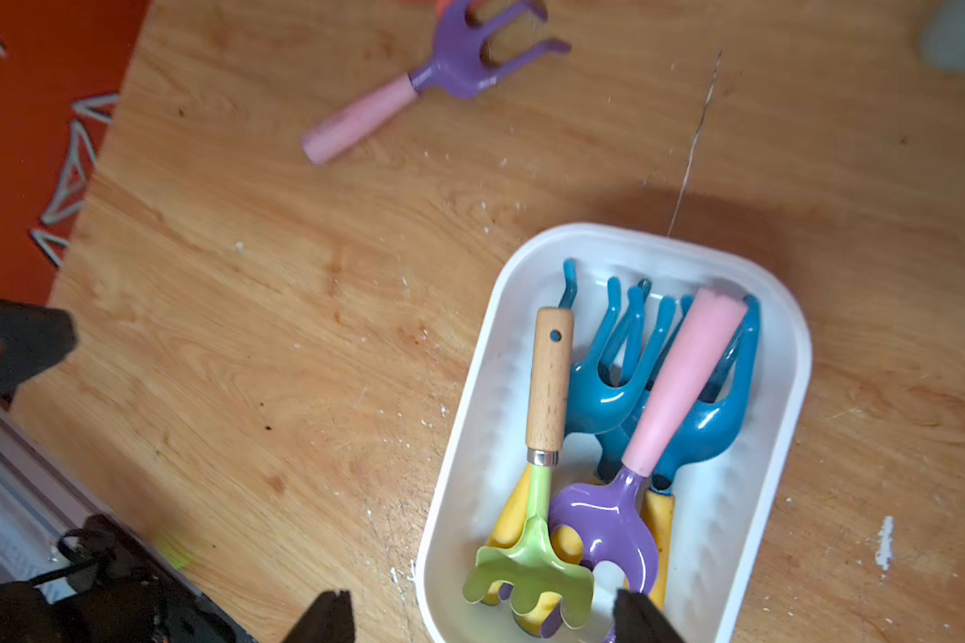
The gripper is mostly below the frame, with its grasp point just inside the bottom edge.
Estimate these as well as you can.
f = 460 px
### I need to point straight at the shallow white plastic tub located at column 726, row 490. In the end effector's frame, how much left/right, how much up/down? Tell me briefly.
Shift 136 mm to the right and 97 mm down.

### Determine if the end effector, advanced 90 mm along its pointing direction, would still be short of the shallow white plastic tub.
yes

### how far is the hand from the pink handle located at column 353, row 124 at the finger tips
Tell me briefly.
My estimate: 366 mm.

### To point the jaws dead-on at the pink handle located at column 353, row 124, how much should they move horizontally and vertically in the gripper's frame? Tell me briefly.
Move 113 mm to the left and 82 mm up.

